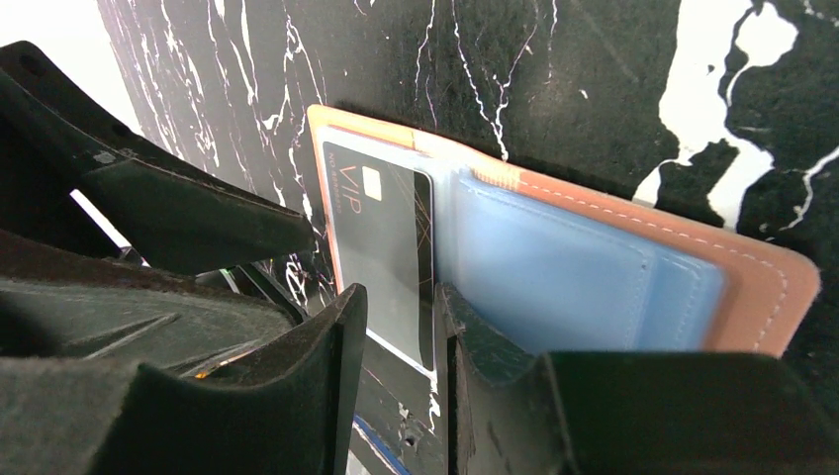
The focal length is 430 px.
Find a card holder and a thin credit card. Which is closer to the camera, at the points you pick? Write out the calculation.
Card holder: pixel (575, 286), depth: about 10.0 cm
Thin credit card: pixel (380, 215), depth: about 15.3 cm
Comparison: 10.0 < 15.3
Answer: card holder
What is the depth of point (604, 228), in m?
0.092
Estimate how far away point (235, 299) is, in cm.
13.3
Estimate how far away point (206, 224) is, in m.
0.171
